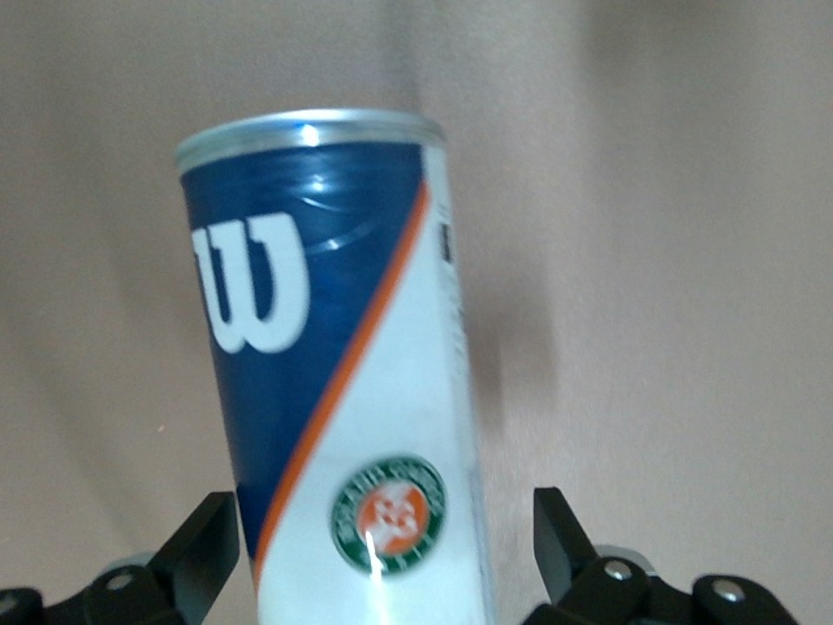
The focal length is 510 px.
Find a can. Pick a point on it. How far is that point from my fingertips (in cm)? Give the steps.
Where the fingertips would meet: at (386, 497), depth ≈ 16.4 cm
Can: at (319, 208), depth ≈ 10.9 cm
Ahead = object depth - fingertip depth = 10.9 - 16.4 = -5.5 cm
Right of the fingertips ≈ -1.1 cm
Down from the fingertips ≈ -8.3 cm
Distance = sqrt(ahead^2 + right^2 + down^2) = sqrt((-5.5)^2 + (-1.1)^2 + (-8.3)^2) = 10.0 cm
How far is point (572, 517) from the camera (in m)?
0.128
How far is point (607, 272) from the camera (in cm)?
18.7
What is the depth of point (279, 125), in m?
0.107
